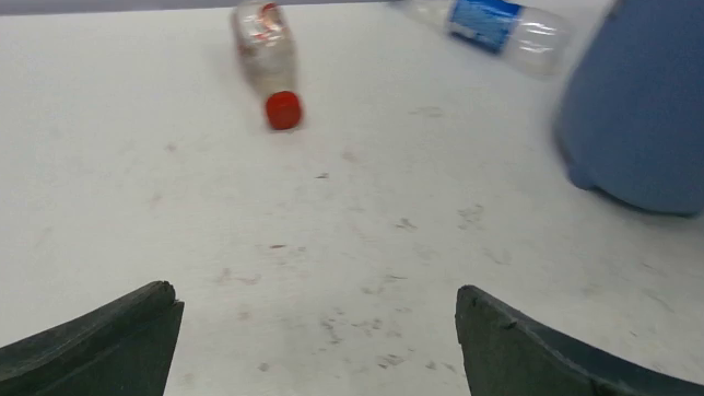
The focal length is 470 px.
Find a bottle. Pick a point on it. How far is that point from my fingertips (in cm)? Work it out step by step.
Where the fingertips would meet: pixel (314, 293), depth ≈ 14.9 cm
Bottle: pixel (257, 20), depth ≈ 50.5 cm
Ahead = object depth - fingertip depth = 50.5 - 14.9 = 35.6 cm
Right of the fingertips ≈ -7.4 cm
Down from the fingertips ≈ -25.2 cm
Total distance = sqrt(ahead^2 + right^2 + down^2) = sqrt(35.6^2 + (-7.4)^2 + (-25.2)^2) = 44.2 cm
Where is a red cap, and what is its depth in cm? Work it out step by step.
Pixel: (283, 106)
Edges: (278, 92), (287, 128)
Size in pixels = sqrt((287 - 278)^2 + (128 - 92)^2) = 37 px
Real size ≈ 3.7 cm
Depth = focal length * real size / size in pixels = 470 * 3.7 / 37 = 47.0 cm
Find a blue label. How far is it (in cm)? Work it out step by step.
Pixel: (482, 19)
Edges: (455, 5), (509, 30)
Size in pixels = sqrt((509 - 455)^2 + (30 - 5)^2) = 60 px
Real size ≈ 7.2 cm
Depth = focal length * real size / size in pixels = 470 * 7.2 / 60 = 56.4 cm
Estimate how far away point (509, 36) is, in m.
0.565
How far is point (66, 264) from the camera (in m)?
0.400
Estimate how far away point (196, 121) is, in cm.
49.3
